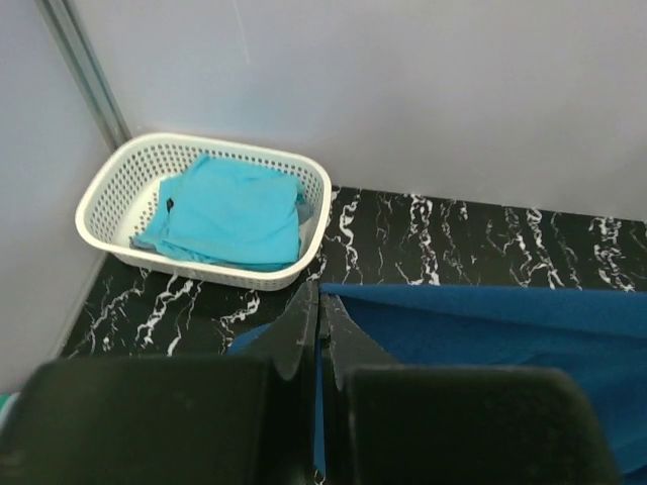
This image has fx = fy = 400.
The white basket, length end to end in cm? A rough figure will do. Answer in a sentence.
I make the white basket about 35 centimetres.
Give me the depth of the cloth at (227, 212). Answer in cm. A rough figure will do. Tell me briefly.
Roughly 61 centimetres from the viewpoint.
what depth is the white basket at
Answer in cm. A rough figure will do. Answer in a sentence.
It's about 63 centimetres away.
